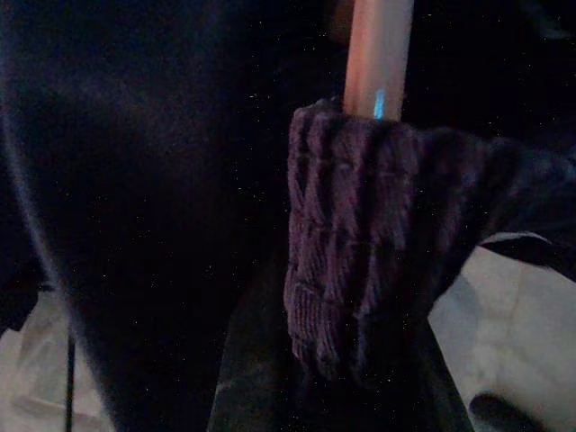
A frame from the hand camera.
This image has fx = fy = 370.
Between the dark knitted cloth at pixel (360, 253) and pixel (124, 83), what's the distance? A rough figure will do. about 2 in
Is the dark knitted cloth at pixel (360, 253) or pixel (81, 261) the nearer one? the dark knitted cloth at pixel (360, 253)
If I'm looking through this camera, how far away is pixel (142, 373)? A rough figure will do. about 3 in
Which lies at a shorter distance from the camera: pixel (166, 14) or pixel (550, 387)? pixel (166, 14)
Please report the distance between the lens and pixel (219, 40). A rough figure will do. about 3 in
